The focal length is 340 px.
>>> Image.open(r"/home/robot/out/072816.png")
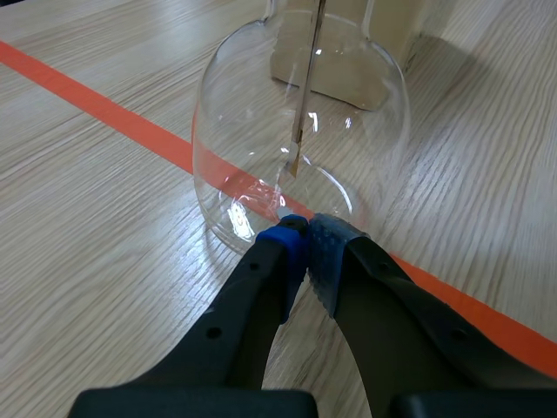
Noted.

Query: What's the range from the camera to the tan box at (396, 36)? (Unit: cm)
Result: Roughly 21.2 centimeters
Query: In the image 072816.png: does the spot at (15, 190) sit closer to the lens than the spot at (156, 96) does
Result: Yes
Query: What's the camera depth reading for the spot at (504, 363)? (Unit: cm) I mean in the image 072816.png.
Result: Roughly 6.0 centimeters
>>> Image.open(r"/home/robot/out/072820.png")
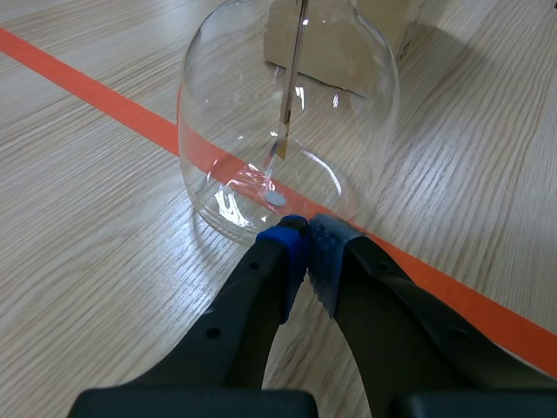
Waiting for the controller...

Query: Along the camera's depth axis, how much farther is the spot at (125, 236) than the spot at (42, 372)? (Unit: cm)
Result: Roughly 3.9 centimeters
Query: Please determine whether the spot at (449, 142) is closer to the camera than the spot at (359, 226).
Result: No
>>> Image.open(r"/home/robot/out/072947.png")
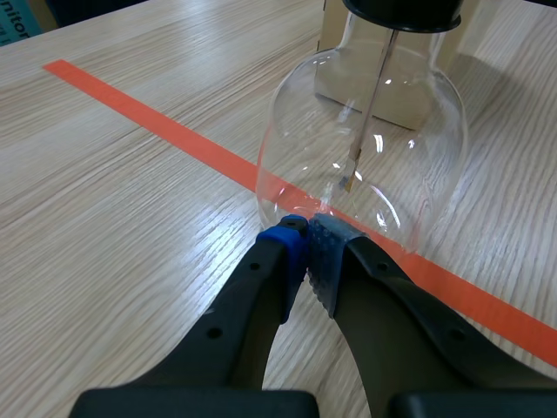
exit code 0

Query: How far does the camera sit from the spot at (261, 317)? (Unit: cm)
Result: Roughly 9.4 centimeters
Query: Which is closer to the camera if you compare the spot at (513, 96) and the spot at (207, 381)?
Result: The spot at (207, 381)
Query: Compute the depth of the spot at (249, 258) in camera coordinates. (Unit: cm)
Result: Roughly 11.1 centimeters
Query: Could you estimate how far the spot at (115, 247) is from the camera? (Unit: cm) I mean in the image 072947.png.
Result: Roughly 18.1 centimeters
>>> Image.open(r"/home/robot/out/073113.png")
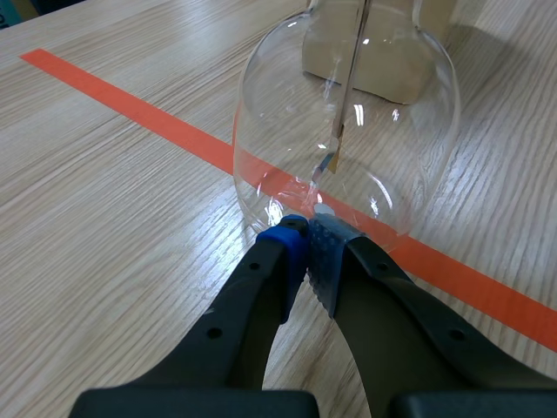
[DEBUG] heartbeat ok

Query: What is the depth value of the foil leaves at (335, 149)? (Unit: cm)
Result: Roughly 25.3 centimeters
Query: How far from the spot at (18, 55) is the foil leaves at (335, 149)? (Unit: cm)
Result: Roughly 27.6 centimeters
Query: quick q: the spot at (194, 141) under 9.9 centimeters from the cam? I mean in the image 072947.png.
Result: No
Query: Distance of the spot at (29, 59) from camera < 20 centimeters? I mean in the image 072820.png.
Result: No
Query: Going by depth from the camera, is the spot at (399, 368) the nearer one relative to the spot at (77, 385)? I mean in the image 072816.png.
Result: Yes
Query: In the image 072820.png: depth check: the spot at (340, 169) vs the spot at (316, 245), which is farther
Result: The spot at (340, 169)
